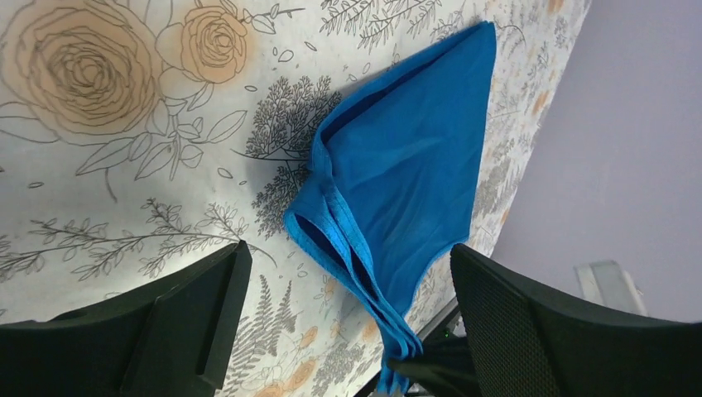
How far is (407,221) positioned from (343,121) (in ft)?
0.450

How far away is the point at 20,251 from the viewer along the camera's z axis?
10.5 cm

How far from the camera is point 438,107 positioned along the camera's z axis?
0.876 ft

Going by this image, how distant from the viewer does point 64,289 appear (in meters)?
0.119

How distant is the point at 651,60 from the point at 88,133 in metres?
0.801

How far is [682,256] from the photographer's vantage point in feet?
2.088

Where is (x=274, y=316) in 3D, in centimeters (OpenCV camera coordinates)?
(-4.9, 7.1, 22.1)

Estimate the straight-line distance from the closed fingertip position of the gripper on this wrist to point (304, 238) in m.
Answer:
0.028

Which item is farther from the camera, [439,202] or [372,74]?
[439,202]

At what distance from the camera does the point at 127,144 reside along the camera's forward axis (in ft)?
0.382

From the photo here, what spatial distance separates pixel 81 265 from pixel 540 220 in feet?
2.692

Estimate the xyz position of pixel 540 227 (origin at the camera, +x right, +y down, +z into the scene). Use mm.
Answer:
(409, 56, 773)

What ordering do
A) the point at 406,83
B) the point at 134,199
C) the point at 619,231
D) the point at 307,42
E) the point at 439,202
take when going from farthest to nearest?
1. the point at 619,231
2. the point at 439,202
3. the point at 406,83
4. the point at 307,42
5. the point at 134,199

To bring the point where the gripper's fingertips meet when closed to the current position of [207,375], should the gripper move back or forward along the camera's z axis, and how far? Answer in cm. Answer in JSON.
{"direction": "back", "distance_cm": 4.3}

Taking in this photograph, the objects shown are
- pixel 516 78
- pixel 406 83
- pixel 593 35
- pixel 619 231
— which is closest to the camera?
pixel 406 83

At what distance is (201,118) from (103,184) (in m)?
0.040

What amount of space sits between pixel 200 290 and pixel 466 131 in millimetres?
279

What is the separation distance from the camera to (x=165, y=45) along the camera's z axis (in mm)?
114

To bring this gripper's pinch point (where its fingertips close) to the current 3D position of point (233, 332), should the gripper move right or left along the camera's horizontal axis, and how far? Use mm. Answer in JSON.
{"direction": "left", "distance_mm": 42}

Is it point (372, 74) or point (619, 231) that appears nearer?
point (372, 74)

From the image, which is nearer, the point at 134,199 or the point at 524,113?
the point at 134,199

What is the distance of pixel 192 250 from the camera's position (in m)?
0.154

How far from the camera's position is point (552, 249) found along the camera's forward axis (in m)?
0.768

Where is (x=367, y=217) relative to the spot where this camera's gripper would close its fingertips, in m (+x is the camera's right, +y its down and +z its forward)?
(0.013, -0.008, 0.106)

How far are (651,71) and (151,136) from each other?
2.568ft

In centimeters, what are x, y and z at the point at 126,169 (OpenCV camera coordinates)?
(-7.7, -1.1, 11.9)

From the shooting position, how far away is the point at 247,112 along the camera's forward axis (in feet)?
0.487
